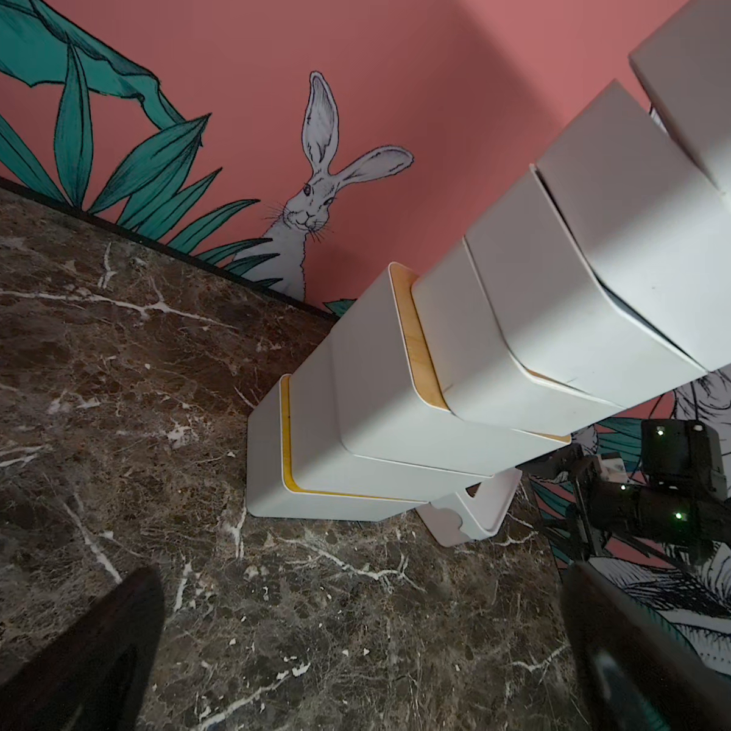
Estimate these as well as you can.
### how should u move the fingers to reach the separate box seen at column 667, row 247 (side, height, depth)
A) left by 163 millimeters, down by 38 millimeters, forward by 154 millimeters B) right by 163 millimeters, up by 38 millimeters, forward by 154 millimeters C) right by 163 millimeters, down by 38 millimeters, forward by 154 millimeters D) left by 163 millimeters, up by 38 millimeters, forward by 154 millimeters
B)

